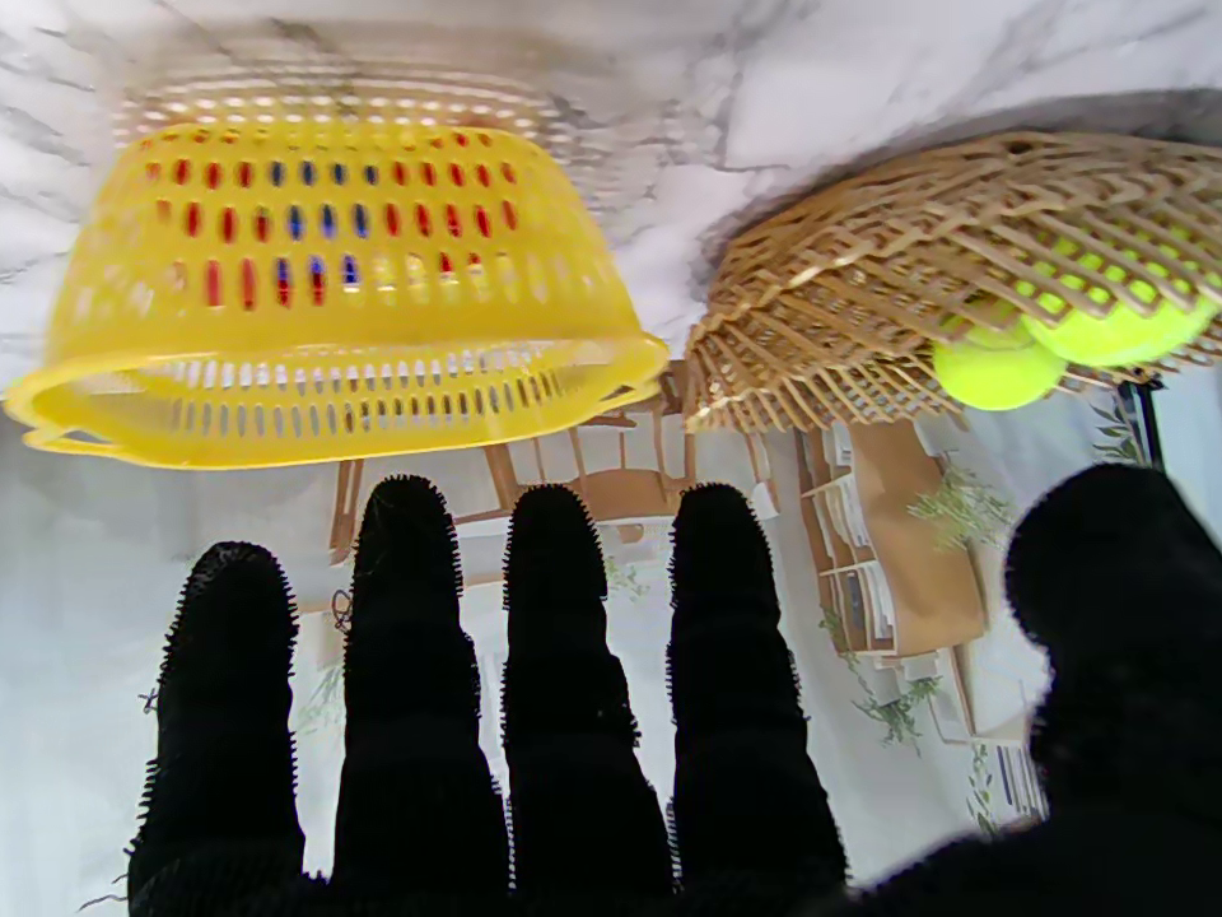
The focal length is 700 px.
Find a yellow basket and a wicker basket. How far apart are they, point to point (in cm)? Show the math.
Yellow basket: pixel (346, 294), depth: about 14.7 cm
Wicker basket: pixel (867, 275), depth: about 23.5 cm
Difference across the image: about 15.0 cm
Depth difference = 23.5 - 14.7 = 8.8 cm
Total distance = sqrt(difference across the image^2 + depth difference^2) = sqrt(15.0^2 + 8.8^2) = 17.4 cm
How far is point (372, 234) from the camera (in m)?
0.15
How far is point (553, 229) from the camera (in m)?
0.18
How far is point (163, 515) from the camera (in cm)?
60.6
